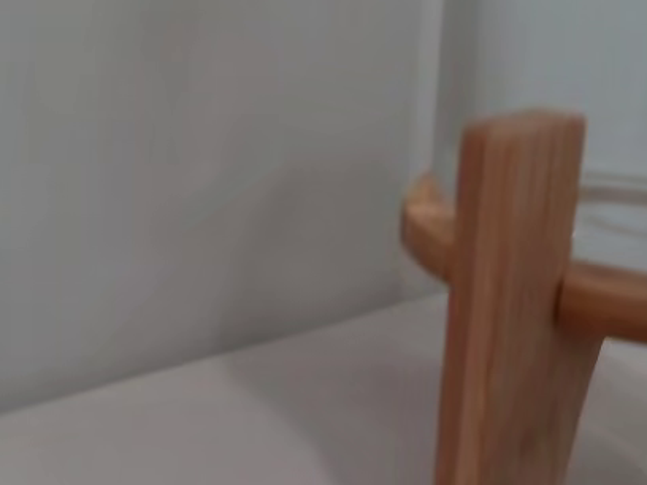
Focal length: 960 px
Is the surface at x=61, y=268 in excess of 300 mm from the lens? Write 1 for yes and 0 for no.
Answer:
1
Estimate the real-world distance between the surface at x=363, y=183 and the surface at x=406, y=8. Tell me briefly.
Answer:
Approximately 83 mm.
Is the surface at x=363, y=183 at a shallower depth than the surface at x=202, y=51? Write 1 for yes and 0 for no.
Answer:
0
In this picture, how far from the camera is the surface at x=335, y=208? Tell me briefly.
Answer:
I'd estimate 454 mm.
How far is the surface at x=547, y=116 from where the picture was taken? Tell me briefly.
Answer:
It's 223 mm away.
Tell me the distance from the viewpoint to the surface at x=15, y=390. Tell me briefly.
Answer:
It's about 387 mm away.
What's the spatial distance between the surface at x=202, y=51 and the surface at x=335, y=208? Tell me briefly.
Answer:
My estimate is 104 mm.
